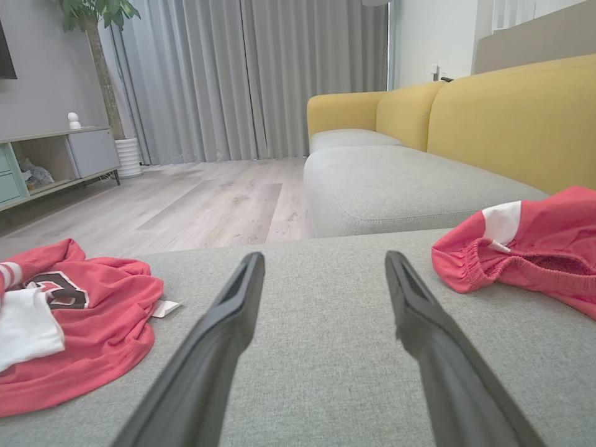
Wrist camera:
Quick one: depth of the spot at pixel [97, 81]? Depth: 3095 mm.
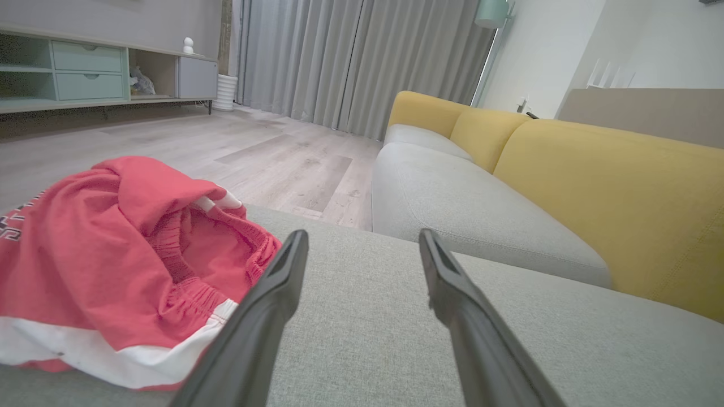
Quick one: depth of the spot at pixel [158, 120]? Depth: 2052 mm.
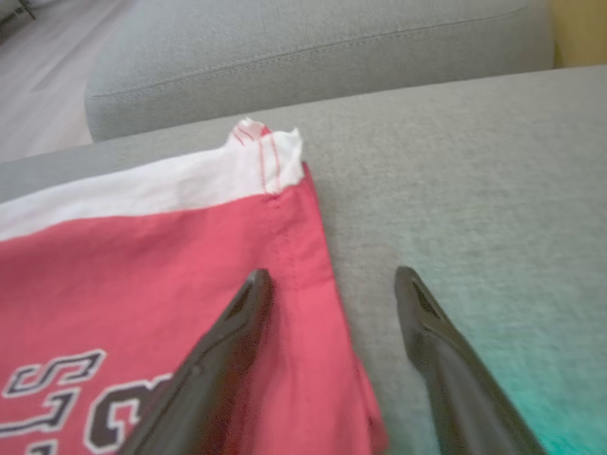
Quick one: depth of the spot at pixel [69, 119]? Depth: 1205 mm.
